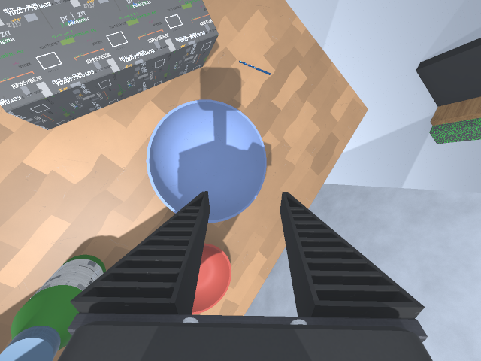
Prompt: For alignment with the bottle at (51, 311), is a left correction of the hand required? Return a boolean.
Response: true

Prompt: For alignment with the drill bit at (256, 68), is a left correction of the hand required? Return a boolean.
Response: false

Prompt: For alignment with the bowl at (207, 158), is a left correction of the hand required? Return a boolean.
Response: true

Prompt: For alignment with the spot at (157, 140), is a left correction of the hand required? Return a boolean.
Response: true

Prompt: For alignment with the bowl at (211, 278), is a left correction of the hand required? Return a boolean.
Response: true

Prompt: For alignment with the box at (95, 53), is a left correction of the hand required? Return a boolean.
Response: true

